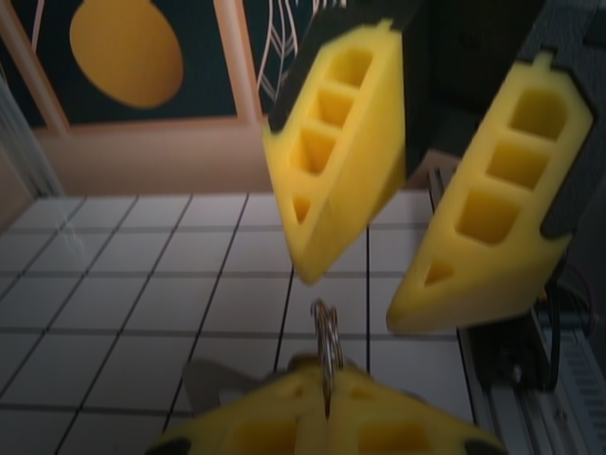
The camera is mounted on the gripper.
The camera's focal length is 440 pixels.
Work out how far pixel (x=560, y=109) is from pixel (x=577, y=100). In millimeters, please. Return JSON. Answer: {"value_mm": 4}
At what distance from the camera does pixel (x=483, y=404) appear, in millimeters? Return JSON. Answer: {"value_mm": 414}
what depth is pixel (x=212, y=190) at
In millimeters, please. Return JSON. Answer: {"value_mm": 827}
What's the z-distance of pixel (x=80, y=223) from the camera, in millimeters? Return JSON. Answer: {"value_mm": 735}
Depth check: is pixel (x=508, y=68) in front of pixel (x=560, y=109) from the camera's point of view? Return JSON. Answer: {"value": false}
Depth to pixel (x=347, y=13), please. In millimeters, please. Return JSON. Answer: {"value_mm": 115}
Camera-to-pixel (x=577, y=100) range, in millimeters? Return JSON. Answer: {"value_mm": 87}
